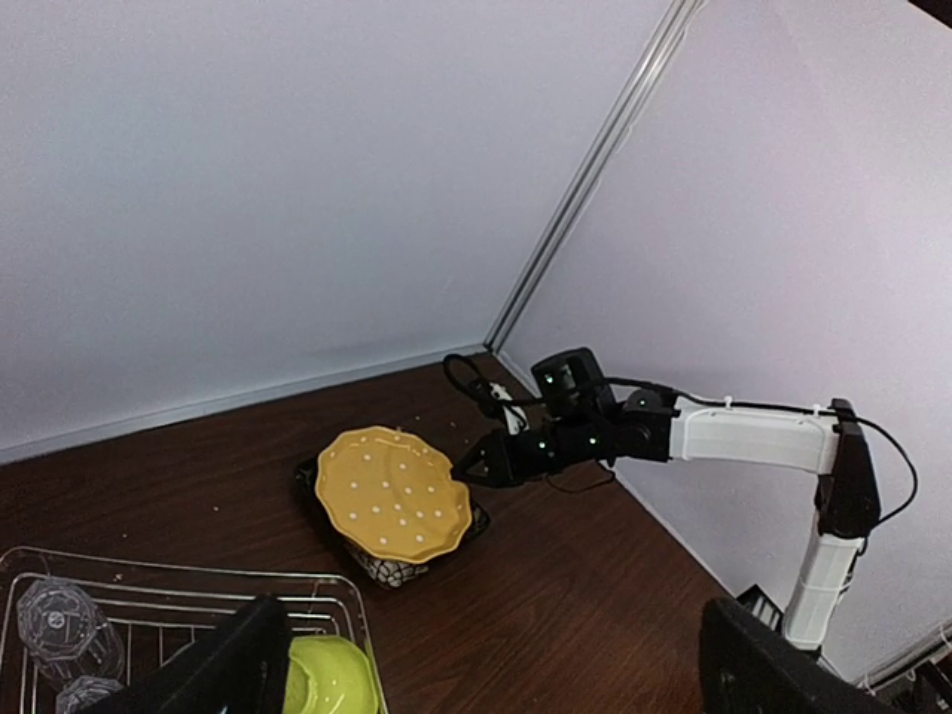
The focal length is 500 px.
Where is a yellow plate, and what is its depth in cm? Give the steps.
Location: (388, 494)
Opposite edges: (327, 449), (459, 540)
Size in the image = sqrt((459 - 327)^2 + (540 - 449)^2) = 160 px
Actual size: about 19.1 cm
Depth = focal length * actual size / size in the image = 500 * 19.1 / 160 = 59.7 cm
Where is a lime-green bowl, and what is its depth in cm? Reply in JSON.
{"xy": [329, 673], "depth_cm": 32.0}
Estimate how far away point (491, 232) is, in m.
0.800
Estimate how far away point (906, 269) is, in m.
0.550
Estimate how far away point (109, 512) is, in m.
0.411
